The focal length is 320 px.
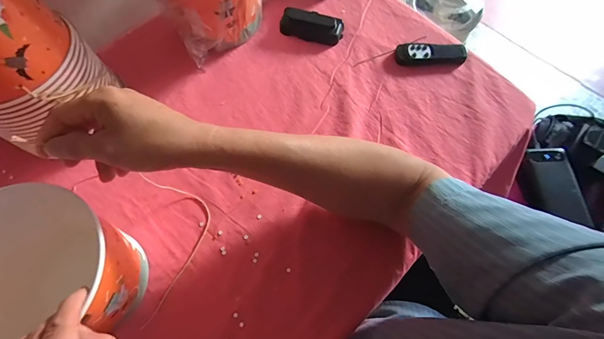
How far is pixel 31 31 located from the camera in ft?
1.134

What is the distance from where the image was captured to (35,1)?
358 millimetres

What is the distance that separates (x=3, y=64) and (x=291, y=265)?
0.385 m

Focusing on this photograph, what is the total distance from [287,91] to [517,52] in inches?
73.17

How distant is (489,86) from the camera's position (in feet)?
1.724

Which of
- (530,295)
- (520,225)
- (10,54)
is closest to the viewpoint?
(530,295)

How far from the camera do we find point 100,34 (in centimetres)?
55.8

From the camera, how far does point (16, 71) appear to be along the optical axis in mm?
345

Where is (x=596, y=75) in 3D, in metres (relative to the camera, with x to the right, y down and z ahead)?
(1.683, -0.535, 1.830)

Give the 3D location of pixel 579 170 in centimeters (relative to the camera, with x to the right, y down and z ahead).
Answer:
(49.3, 0.2, 57.1)

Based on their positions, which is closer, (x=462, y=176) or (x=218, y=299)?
(x=218, y=299)

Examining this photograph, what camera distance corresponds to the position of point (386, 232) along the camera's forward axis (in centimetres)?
41.4

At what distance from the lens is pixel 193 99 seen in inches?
20.35

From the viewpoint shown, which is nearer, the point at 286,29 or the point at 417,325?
the point at 417,325

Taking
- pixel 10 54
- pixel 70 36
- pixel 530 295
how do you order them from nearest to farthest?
pixel 530 295
pixel 10 54
pixel 70 36

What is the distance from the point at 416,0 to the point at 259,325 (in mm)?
1165

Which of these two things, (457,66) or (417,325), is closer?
(417,325)

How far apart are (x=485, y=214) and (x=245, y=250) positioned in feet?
0.918

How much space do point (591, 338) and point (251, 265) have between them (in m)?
0.323

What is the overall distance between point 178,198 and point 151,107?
185 millimetres

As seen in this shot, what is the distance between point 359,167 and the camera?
1.133ft

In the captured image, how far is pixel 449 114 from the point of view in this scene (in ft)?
1.653

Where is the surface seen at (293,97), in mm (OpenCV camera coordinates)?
(-13, -115, 512)
